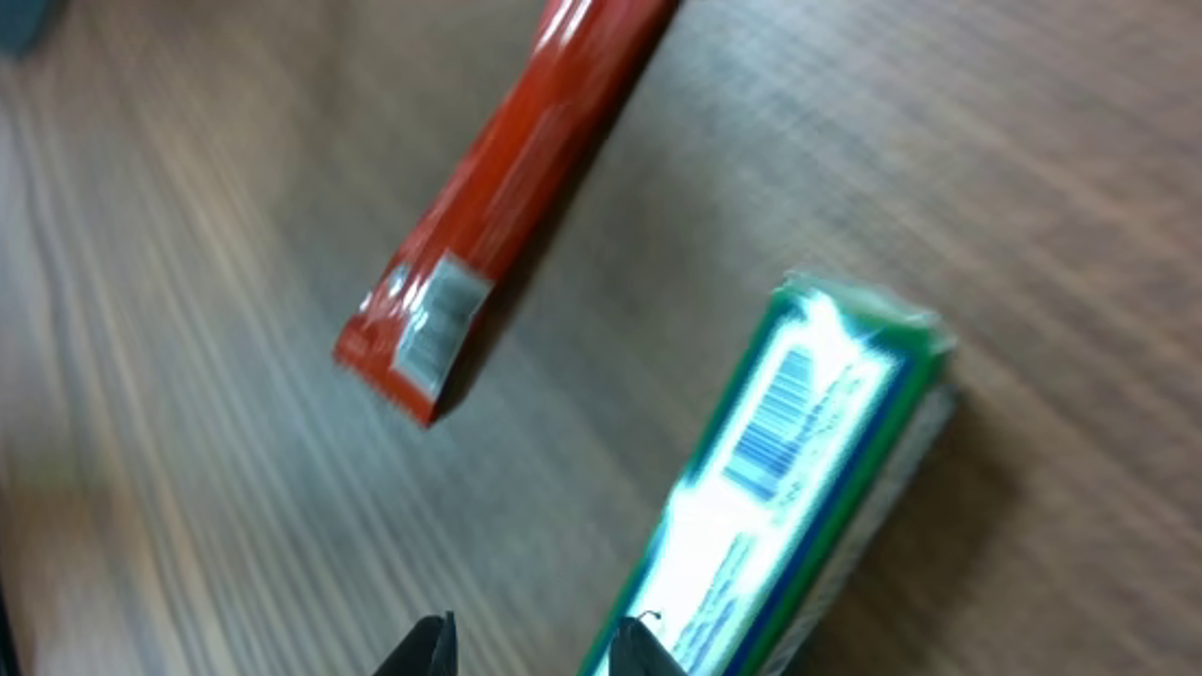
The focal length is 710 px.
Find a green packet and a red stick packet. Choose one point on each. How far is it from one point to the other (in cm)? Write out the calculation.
Green packet: pixel (832, 415), depth ≈ 9.5 cm
Red stick packet: pixel (404, 334), depth ≈ 17.9 cm
Difference across the image ≈ 7.5 cm
Depth difference = 17.9 − 9.5 = 8.4 cm
Straight-line distance = √(difference across the image² + depth difference²) = √(7.5² + 8.4²) = 11.3 cm
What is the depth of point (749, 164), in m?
0.146
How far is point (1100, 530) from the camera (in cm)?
10.7
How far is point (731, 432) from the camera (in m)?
0.102
